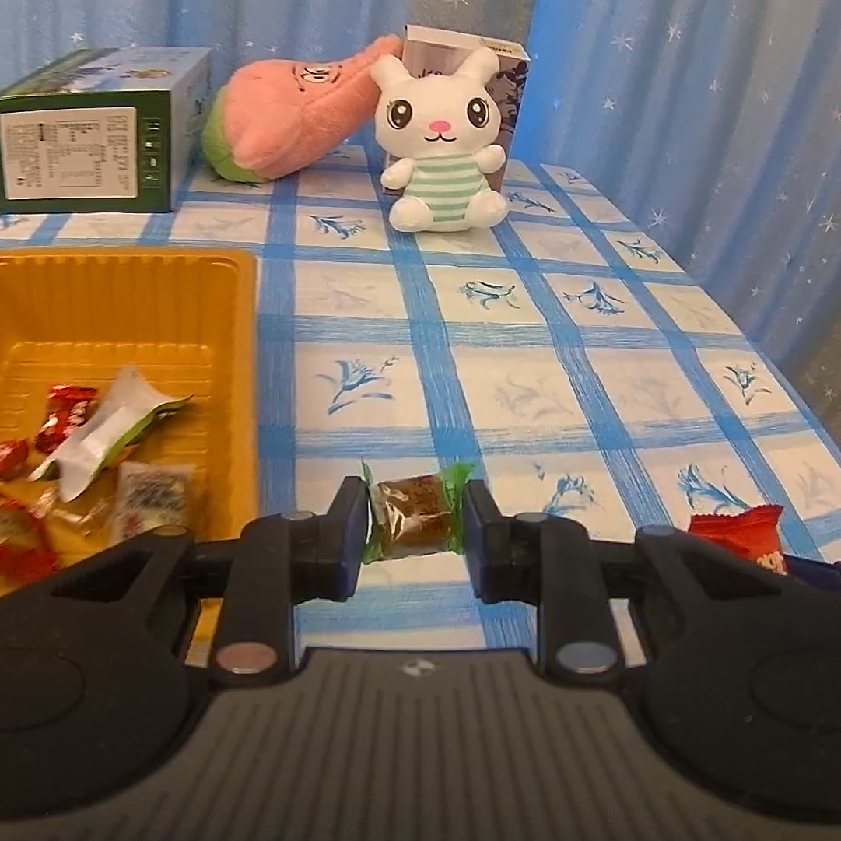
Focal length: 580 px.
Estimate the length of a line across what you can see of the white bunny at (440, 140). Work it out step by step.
Physical span ≈ 11.6 cm
Opposite edges: (380, 145), (496, 136)
Apparent span = √((496 - 380)² + (145 - 136)²) = 116 px
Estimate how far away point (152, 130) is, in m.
0.482
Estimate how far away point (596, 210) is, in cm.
72.7
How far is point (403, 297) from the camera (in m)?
0.484
